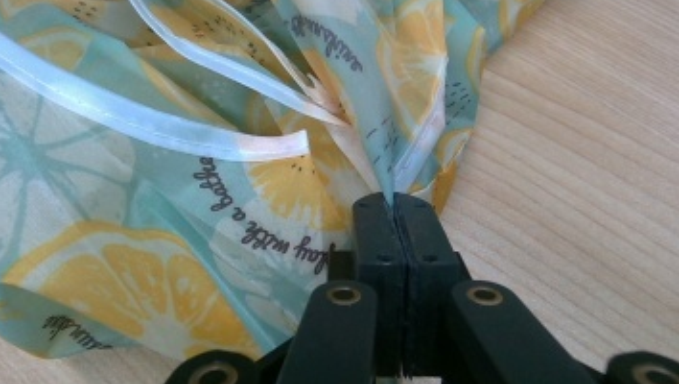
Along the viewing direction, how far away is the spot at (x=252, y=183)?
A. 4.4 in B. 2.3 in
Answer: A. 4.4 in
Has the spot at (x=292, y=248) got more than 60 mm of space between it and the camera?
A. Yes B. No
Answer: A. Yes
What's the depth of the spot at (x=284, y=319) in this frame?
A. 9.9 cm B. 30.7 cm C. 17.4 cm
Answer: A. 9.9 cm
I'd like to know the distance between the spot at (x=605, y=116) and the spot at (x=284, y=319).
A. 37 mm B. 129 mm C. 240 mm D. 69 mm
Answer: B. 129 mm
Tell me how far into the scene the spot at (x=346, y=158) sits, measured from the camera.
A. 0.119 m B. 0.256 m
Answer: A. 0.119 m
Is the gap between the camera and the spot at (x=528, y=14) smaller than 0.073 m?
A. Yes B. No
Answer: B. No
